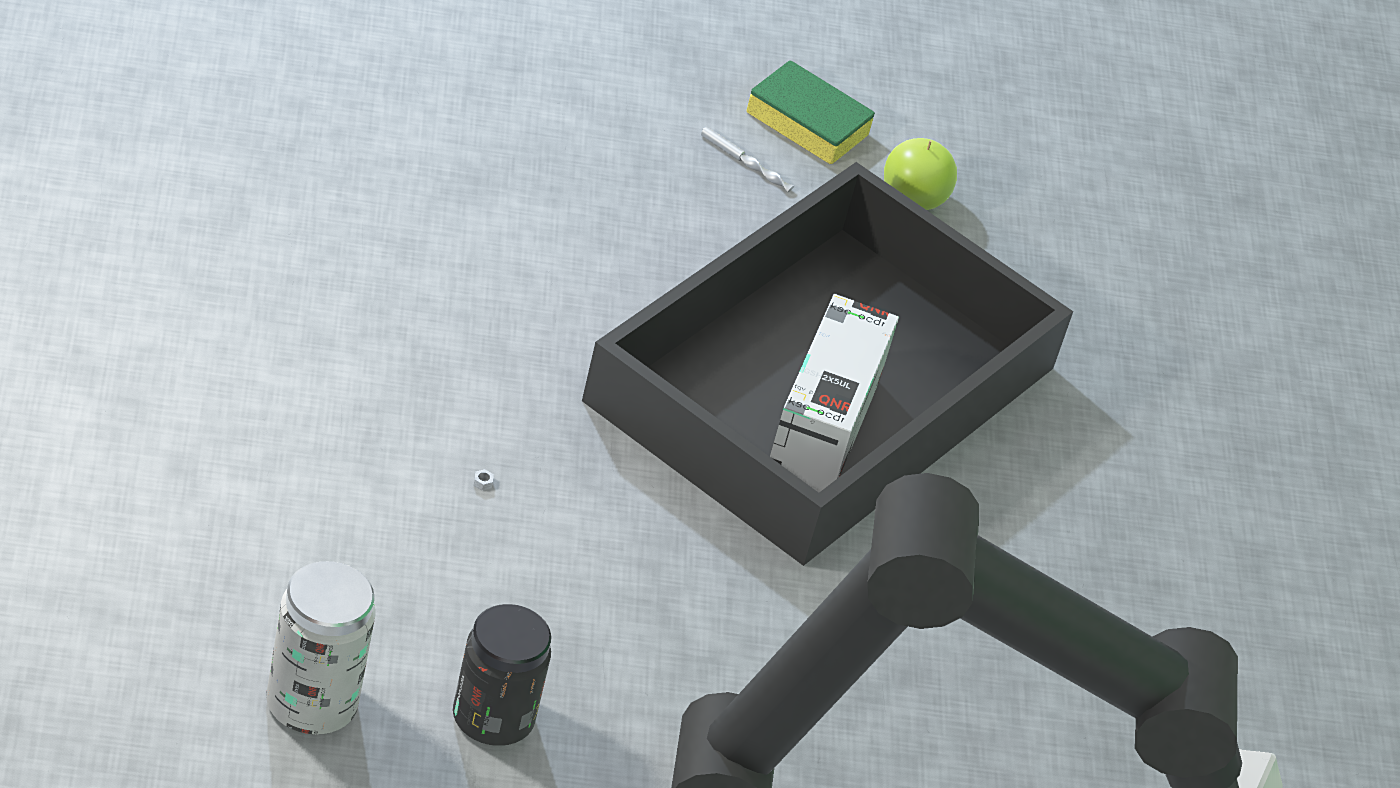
lens-to-sponge at (810,112) distance: 12.1 ft
the nut at (485,476) depth (from camera): 10.8 ft
camera-nearest of point (1307,253) and point (110,620): Point (110,620)
the jar at (321,648) depth estimate: 9.8 ft
point (665,296) camera depth: 11.1 ft
